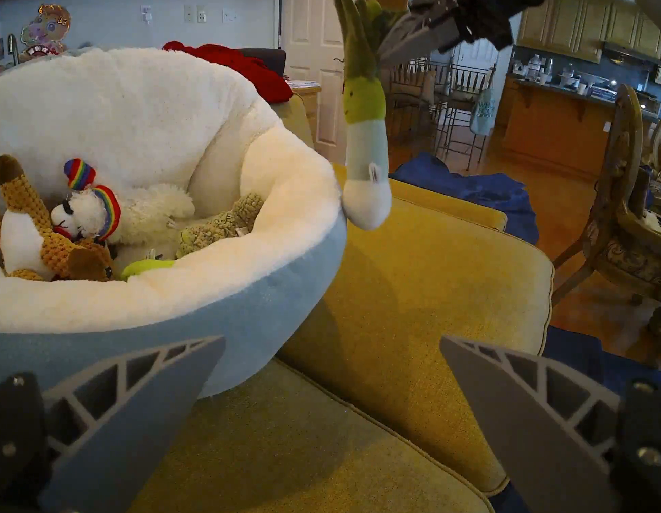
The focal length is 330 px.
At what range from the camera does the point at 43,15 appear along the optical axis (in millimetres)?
1249

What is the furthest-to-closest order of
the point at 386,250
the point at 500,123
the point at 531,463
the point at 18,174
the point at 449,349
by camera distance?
the point at 500,123
the point at 386,250
the point at 18,174
the point at 449,349
the point at 531,463

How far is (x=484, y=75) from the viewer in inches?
118.51

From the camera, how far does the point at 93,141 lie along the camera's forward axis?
331 millimetres

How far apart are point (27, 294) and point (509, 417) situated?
0.263m

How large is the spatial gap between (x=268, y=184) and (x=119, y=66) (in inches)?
8.85

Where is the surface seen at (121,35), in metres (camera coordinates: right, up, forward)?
(-1.216, 1.275, 1.643)

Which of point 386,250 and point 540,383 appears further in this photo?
point 386,250

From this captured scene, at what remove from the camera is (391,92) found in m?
3.193

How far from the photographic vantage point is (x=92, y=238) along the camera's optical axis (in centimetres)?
31.9

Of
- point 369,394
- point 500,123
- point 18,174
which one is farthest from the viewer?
point 500,123

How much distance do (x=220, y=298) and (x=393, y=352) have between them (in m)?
0.275

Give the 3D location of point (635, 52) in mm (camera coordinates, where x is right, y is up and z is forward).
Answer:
(4353, 2902, 3575)

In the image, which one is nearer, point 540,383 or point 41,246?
point 540,383

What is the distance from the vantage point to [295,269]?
0.264m

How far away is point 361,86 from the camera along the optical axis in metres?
0.310

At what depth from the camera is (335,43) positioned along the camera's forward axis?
2.392m

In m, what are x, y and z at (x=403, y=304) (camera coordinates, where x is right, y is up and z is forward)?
(0.110, -0.072, 0.488)

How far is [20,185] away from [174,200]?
16.7cm

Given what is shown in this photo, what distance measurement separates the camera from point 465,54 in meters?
4.407

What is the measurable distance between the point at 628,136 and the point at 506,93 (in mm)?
4135

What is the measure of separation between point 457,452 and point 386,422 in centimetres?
8.6

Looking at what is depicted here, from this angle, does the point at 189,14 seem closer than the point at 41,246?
No
